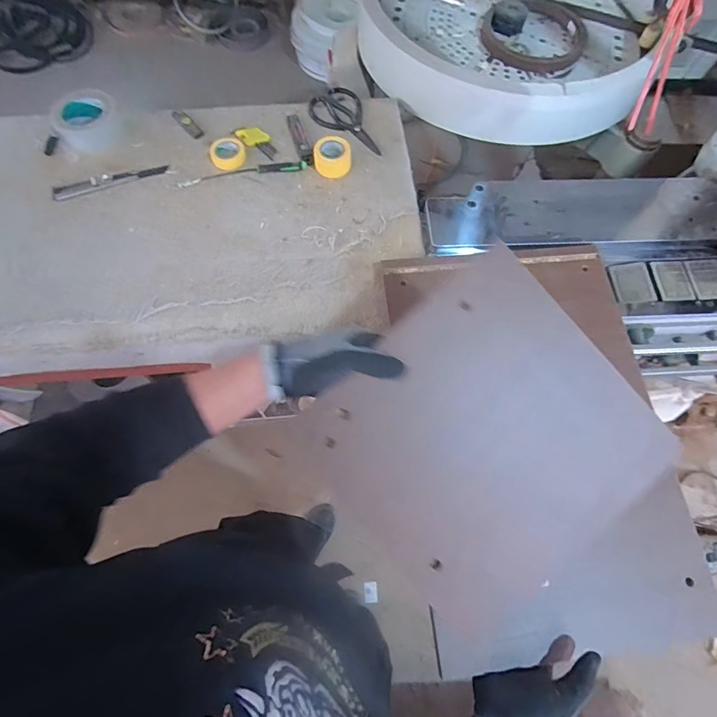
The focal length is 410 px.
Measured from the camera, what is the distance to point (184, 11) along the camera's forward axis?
2.14 metres

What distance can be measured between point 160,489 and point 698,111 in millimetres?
2978

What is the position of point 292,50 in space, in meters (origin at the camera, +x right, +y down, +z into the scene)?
(-0.336, -1.562, 2.063)

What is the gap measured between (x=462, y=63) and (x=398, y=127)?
0.23 meters

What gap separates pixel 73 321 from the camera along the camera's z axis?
64.3 cm

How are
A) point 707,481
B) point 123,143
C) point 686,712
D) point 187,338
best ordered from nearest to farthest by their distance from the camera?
1. point 187,338
2. point 123,143
3. point 686,712
4. point 707,481

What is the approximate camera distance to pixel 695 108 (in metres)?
2.04

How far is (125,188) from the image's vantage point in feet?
2.39

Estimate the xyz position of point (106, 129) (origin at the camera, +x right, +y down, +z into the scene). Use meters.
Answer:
(-0.468, -0.425, 0.754)

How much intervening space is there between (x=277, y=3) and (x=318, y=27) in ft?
1.27

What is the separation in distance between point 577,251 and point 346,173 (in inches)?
16.87

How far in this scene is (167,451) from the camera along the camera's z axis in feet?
1.38

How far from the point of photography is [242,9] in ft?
6.85

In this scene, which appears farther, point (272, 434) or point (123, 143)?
point (272, 434)

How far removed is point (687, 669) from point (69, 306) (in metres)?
2.09

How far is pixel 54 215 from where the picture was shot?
2.310 ft

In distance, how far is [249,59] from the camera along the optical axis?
214.7cm

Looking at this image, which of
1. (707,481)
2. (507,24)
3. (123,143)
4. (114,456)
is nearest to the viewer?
(114,456)

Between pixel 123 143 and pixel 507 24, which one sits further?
pixel 507 24

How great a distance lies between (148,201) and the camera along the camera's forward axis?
0.72 metres

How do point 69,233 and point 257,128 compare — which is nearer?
point 69,233

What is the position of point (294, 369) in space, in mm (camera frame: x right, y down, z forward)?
(-66, 12, 423)

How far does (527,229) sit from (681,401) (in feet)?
2.23
